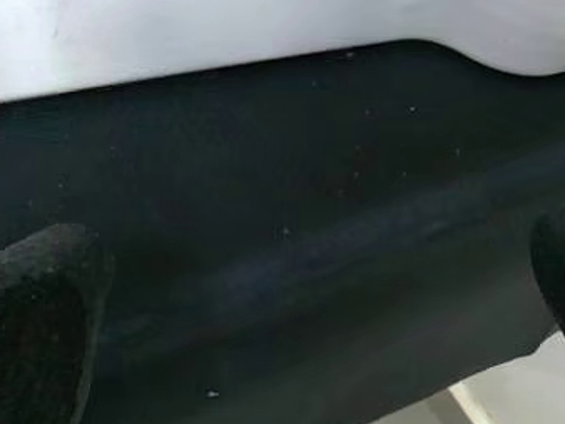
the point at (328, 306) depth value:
5.8 inches
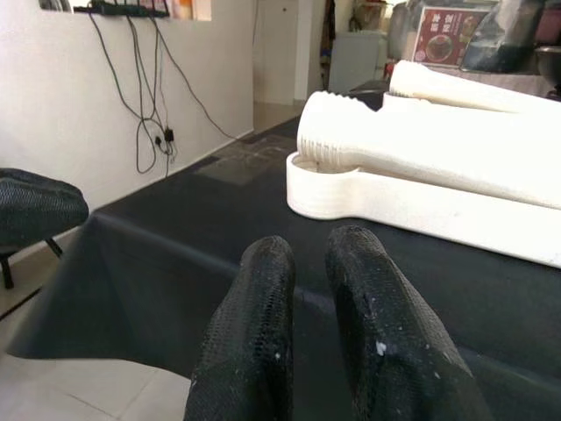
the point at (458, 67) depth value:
49.9 inches
